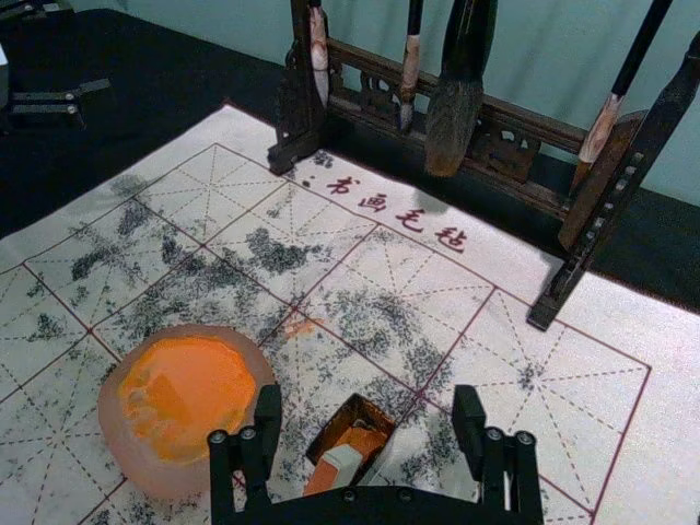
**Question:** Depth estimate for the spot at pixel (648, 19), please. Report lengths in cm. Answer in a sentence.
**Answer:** In this image, the depth of the spot at pixel (648, 19) is roughly 17.7 cm.

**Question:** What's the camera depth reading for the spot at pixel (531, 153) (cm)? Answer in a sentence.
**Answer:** In camera coordinates, the spot at pixel (531, 153) has a depth of 26.2 cm.

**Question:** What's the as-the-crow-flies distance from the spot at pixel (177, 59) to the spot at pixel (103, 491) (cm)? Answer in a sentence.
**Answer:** The Euclidean distance from the spot at pixel (177, 59) to the spot at pixel (103, 491) measures 51.0 cm.

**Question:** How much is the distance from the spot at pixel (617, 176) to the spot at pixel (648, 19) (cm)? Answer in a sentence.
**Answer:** A straight line from the spot at pixel (617, 176) to the spot at pixel (648, 19) would be 7.5 cm long.

